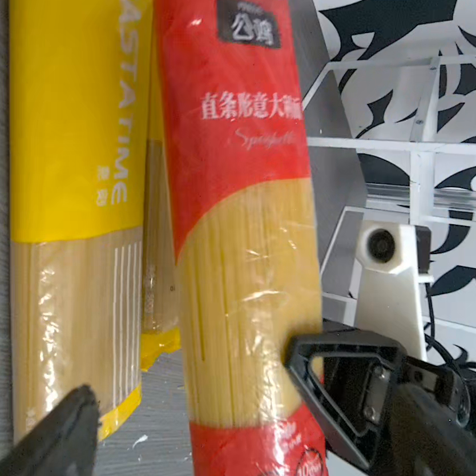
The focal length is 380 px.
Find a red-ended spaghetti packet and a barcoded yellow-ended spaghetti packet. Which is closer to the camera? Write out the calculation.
Red-ended spaghetti packet: pixel (233, 115), depth ≈ 18.0 cm
Barcoded yellow-ended spaghetti packet: pixel (81, 12), depth ≈ 20.3 cm
Compare the depths: 18.0 < 20.3
Answer: red-ended spaghetti packet
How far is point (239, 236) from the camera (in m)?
0.179
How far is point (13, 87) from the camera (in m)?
0.191
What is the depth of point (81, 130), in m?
0.207
